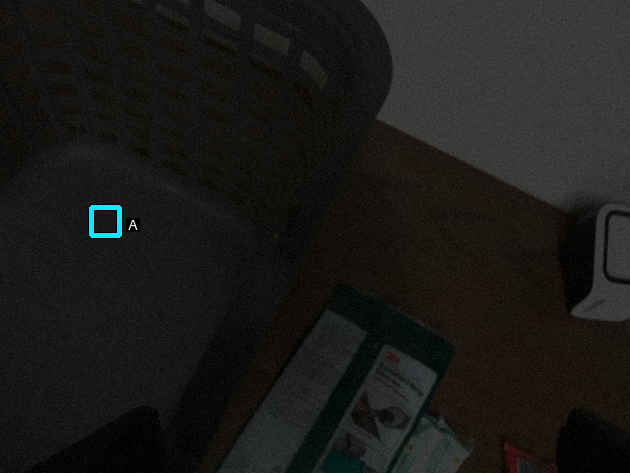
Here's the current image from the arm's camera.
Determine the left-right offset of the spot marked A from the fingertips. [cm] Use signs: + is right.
-23.2
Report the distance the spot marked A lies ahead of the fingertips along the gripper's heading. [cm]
33.8
